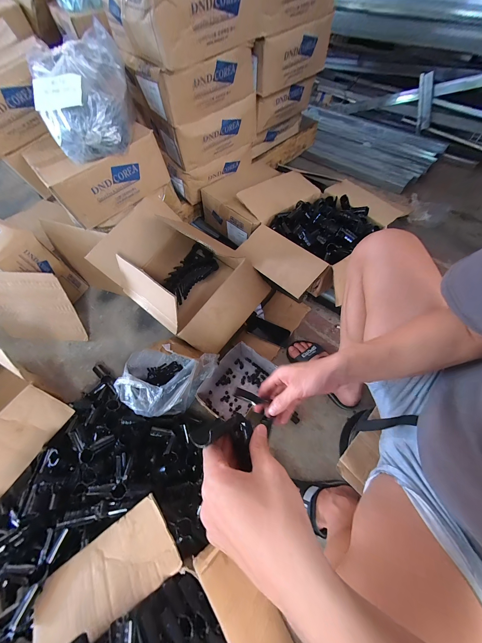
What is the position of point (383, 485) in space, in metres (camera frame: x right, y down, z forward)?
(0.253, 0.290, 0.414)

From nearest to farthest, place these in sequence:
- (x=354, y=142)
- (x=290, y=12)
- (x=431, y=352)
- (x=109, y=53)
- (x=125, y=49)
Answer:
(x=431, y=352)
(x=109, y=53)
(x=125, y=49)
(x=290, y=12)
(x=354, y=142)

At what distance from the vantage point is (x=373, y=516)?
362 millimetres

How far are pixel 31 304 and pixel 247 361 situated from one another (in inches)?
28.38

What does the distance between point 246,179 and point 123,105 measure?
492 millimetres

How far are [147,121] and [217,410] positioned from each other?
1072mm

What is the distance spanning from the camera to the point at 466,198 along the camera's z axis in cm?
112.5

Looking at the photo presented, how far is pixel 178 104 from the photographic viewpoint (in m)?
0.671

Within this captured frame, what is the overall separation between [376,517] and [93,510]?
1.760 ft

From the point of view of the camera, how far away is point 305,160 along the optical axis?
138.5 centimetres

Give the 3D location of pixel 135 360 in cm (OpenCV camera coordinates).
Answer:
(-31.8, 11.8, 70.5)

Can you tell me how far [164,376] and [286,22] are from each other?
124.0 cm

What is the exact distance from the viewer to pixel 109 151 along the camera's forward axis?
2.046 feet

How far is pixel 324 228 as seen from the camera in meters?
0.725

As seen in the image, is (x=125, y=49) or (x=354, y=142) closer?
(x=125, y=49)

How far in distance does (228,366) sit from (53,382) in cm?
57.6

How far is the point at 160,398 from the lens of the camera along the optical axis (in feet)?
1.921

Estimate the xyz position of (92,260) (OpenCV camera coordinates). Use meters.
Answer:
(-0.462, -0.190, 0.726)

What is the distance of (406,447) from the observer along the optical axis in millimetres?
409

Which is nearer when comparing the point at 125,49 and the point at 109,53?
the point at 109,53

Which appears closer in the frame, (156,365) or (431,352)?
(431,352)

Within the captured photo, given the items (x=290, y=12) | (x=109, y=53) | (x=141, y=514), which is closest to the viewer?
(x=141, y=514)

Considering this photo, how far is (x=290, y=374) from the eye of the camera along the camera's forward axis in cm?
39.1
